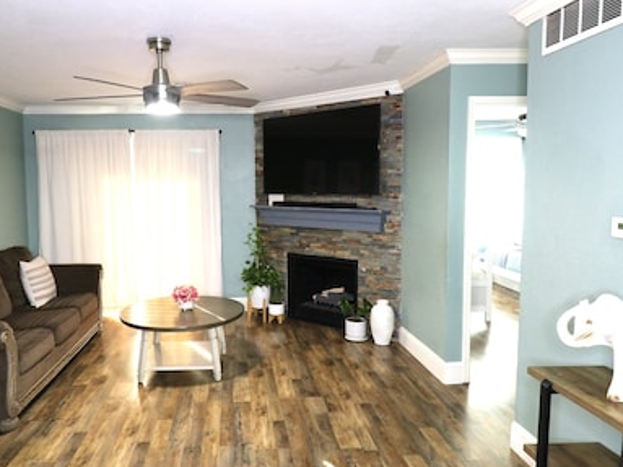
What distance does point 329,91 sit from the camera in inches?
198

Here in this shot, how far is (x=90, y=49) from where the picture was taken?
10.4 ft

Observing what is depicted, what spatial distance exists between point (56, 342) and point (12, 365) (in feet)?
2.58

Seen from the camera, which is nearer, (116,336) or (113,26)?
(113,26)

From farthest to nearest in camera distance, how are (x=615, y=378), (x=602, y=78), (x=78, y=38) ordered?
(x=78, y=38) → (x=602, y=78) → (x=615, y=378)

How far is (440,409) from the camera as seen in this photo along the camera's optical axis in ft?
11.4

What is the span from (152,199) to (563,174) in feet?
14.2

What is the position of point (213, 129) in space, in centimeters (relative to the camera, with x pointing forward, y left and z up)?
(568, 117, 123)

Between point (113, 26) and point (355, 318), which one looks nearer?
point (113, 26)

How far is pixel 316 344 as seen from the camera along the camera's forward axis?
4.79 meters

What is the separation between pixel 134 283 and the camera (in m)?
5.65

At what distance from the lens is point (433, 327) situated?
162 inches

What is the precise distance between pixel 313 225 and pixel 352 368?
1687 mm

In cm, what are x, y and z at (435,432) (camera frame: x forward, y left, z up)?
(317, -75, -124)

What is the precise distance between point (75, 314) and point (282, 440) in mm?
2201

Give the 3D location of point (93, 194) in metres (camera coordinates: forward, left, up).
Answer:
(5.46, 2.56, 0.46)

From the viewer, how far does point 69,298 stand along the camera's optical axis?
447 cm

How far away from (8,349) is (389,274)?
331cm

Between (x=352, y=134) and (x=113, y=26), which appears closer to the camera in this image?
(x=113, y=26)

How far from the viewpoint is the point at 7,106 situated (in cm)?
494

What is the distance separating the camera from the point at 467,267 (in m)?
3.90

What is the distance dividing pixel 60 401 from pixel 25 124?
3.56 meters

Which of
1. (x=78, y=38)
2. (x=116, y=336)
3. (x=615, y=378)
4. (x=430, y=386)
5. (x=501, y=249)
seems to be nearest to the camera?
(x=615, y=378)
